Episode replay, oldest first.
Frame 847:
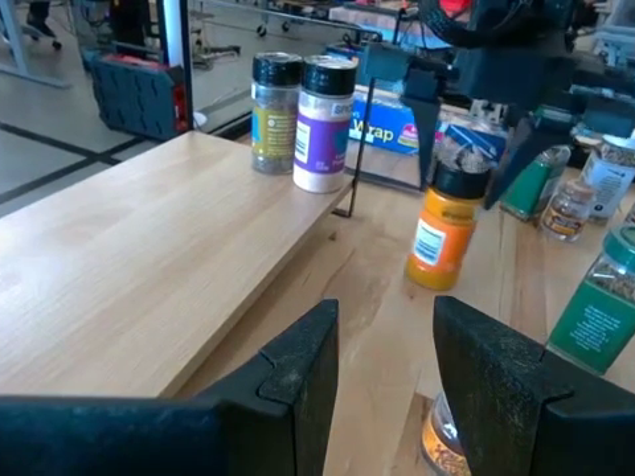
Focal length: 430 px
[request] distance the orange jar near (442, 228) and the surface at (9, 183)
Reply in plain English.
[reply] 215 cm
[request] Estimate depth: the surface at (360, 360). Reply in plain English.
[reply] Estimated at 29 cm.
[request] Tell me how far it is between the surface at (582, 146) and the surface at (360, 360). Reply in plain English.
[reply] Around 56 cm, point to point.
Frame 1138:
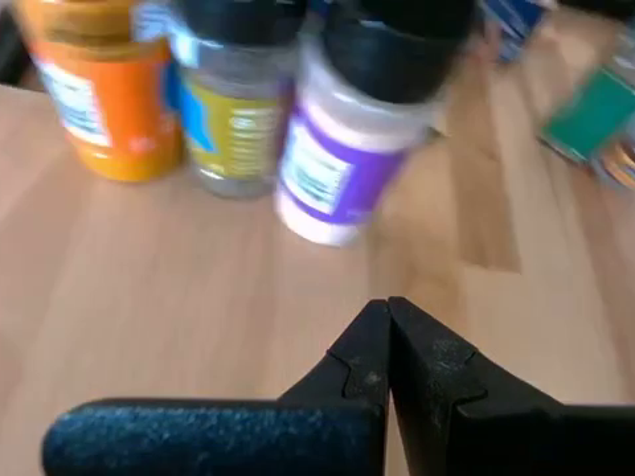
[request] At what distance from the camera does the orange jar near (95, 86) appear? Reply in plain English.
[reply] That's 15 cm.
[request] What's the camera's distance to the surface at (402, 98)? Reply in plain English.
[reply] The surface at (402, 98) sits about 13 cm away.
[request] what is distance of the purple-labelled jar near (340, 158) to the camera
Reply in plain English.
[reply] Roughly 15 cm.
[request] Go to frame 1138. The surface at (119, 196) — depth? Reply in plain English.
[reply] The camera is 19 cm from the surface at (119, 196).
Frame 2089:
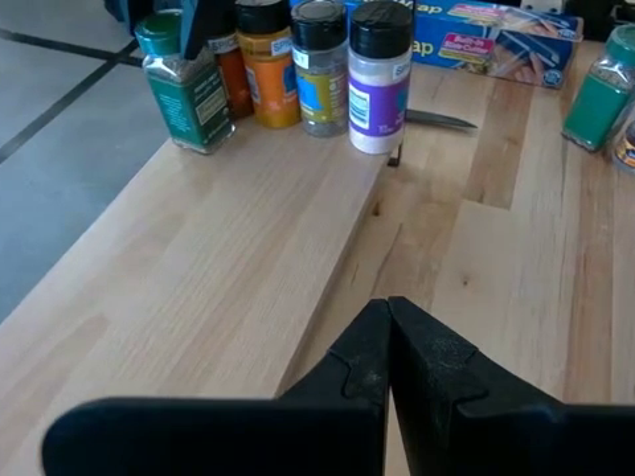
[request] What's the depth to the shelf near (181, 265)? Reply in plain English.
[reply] It's 32 cm away.
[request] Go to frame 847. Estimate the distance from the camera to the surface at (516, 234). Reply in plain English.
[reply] 45 cm.
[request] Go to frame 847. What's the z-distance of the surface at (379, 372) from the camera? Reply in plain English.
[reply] 29 cm or so.
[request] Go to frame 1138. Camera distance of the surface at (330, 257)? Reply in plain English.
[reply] Somewhere near 20 cm.
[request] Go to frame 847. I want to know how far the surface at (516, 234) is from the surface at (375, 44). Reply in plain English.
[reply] roughly 27 cm
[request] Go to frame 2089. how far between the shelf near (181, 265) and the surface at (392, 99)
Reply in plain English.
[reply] Roughly 20 cm in a straight line.
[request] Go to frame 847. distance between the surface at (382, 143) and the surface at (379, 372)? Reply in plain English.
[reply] Approximately 40 cm.
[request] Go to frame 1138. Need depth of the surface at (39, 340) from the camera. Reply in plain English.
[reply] It's about 16 cm away.
